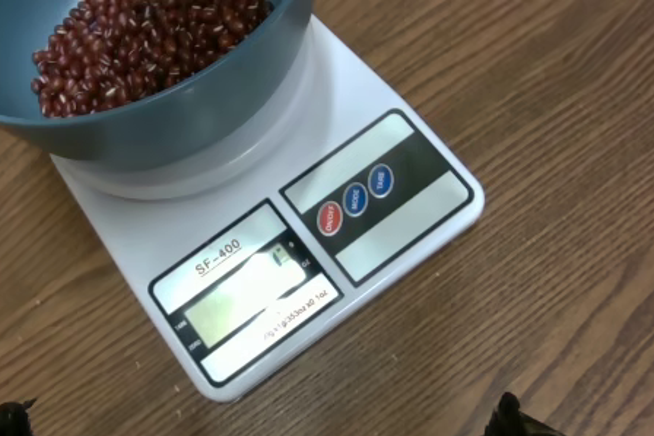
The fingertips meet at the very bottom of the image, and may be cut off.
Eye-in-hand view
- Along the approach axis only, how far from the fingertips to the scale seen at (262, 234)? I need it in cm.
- 12.4 centimetres
